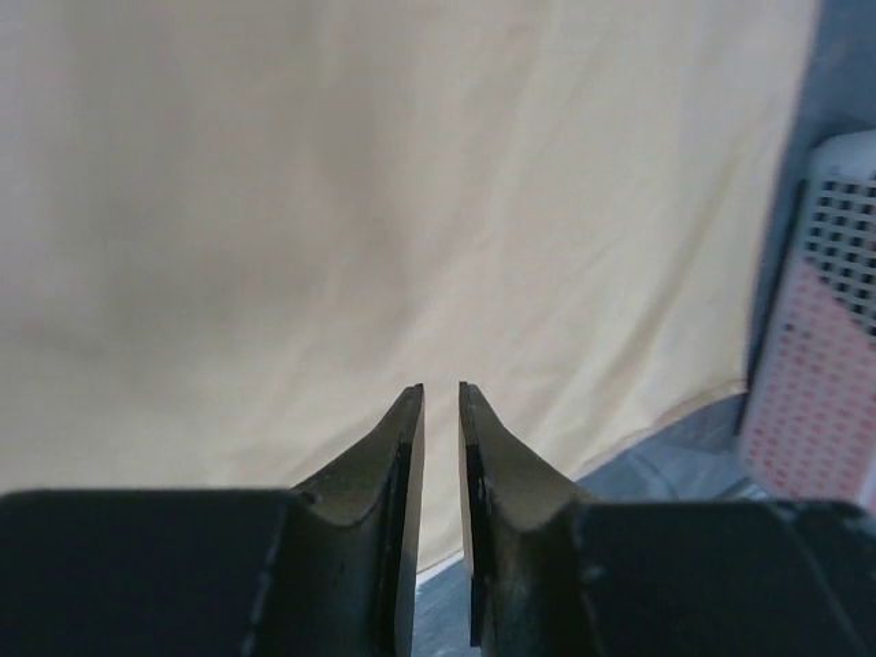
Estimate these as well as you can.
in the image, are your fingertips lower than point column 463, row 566 no
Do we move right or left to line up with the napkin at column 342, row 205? left
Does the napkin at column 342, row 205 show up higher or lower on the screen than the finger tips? higher
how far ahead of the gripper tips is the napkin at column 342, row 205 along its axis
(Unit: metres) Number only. 0.062
